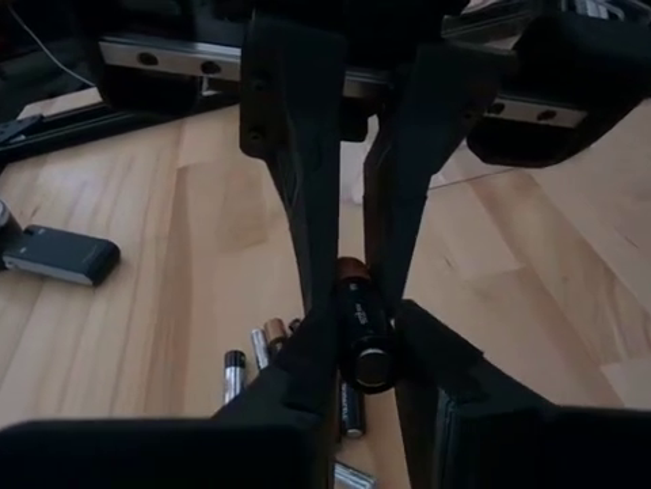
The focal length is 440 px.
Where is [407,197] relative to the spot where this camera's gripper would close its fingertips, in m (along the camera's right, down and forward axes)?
(0.017, -0.033, 0.015)

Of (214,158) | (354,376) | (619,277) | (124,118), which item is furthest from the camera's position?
(124,118)

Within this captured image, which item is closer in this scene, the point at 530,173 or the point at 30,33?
the point at 530,173

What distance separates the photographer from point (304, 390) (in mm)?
64

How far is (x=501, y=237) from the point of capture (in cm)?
33.4

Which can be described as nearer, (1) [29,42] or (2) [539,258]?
(2) [539,258]

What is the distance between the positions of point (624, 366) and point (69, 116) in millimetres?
668

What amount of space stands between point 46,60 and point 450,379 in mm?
3810

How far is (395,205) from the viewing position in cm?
12.3

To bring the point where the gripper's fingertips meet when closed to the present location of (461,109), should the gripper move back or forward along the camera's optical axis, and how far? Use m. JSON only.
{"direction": "forward", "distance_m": 0.023}

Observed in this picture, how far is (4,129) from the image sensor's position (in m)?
0.583

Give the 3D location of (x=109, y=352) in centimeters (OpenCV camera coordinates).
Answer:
(-16.1, 8.0, 31.8)

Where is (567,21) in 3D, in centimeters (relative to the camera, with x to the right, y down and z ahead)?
(7.4, -6.9, 13.7)

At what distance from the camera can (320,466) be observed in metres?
0.053

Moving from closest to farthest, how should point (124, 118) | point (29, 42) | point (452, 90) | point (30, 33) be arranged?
point (452, 90), point (124, 118), point (30, 33), point (29, 42)

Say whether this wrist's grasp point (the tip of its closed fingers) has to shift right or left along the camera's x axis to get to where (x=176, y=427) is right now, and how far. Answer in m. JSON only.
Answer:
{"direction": "left", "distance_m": 0.018}

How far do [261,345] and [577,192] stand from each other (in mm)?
272

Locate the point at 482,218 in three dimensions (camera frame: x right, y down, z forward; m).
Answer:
(0.123, -0.021, 0.350)

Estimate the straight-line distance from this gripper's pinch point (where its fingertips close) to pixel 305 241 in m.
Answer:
0.026

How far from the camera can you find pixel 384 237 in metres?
0.123

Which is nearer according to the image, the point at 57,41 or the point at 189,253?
the point at 189,253

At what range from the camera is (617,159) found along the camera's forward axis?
37.1cm

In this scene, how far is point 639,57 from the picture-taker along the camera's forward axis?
0.135 metres

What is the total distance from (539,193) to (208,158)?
0.331m

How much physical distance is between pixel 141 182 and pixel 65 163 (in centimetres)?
14.0

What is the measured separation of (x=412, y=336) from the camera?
0.280ft

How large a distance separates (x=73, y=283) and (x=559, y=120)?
15.08 inches
